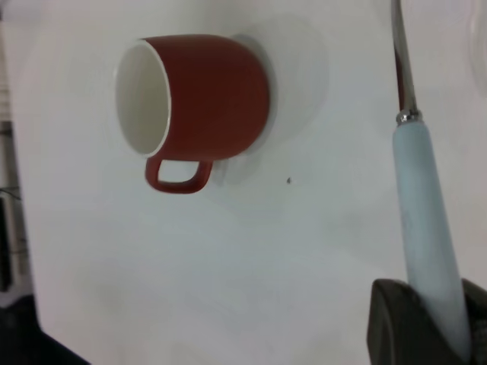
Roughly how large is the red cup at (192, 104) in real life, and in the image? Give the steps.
Physical size ≈ 12.7 cm
Edges: (192, 35), (192, 192)
Size in pixels = 192 − 35 = 157 px
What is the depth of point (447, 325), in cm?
10.6
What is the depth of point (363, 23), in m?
0.279
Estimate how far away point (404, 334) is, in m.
0.095
